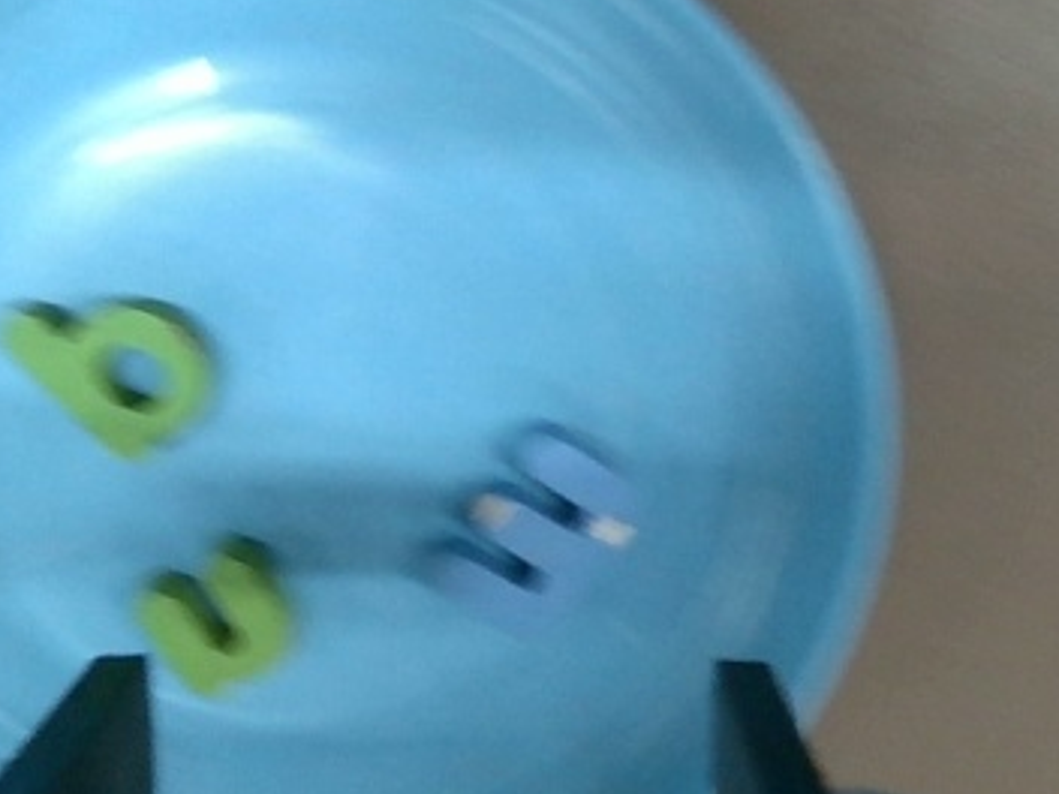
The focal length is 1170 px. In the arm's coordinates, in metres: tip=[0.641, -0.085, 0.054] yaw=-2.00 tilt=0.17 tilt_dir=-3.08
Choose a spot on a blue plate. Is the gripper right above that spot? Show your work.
Blue plate: pixel (335, 94)
Spot straight below the gripper: (424, 582)
Error right in the picture ~ -0.012 m
Error up in the picture ~ 0.088 m
Picture right, in the arm's axes = (cos(yaw), sin(yaw)) = (cos(-2.00), sin(-2.00)) = (-0.416, -0.909)
Picture up, in the arm's axes = (-sin(yaw), cos(yaw)) = (0.909, -0.416)
Move = error right * picture right + error up * picture up = -0.012 * (-0.416, -0.909) + 0.088 * (0.909, -0.416) = (0.085, -0.026) m
Goal = tip + move = (0.641, -0.085) + (0.085, -0.026) = (0.726, -0.111) m
Length of the move = sqrt(0.085**2 + (-0.026)**2) = 0.089 m
Lined up (within 0.02 m)? 0.089 >= 0.02, so no
